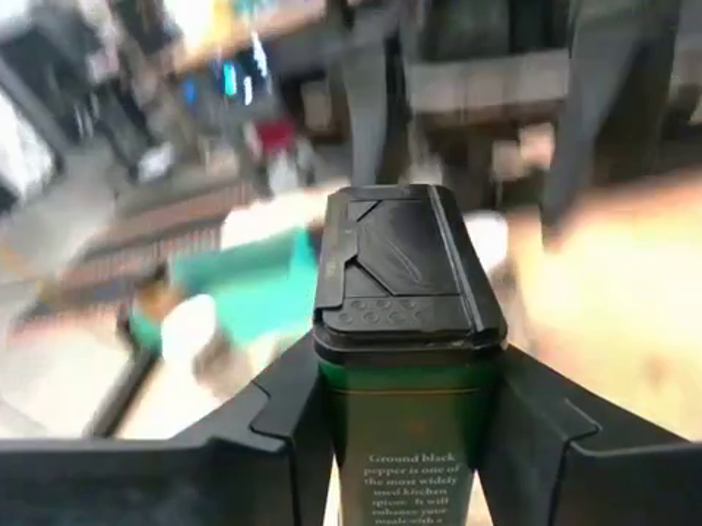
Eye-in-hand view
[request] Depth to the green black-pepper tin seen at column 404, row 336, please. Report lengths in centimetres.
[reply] 7.2
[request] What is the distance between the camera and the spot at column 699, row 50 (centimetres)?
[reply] 15.5
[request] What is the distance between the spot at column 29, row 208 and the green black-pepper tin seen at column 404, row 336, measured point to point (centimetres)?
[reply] 619.3
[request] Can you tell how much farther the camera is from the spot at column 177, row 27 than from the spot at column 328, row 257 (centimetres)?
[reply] 190.1
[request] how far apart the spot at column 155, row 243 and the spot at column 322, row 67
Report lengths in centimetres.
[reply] 315.8
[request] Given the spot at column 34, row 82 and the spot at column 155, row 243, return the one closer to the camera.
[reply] spot at column 155, row 243
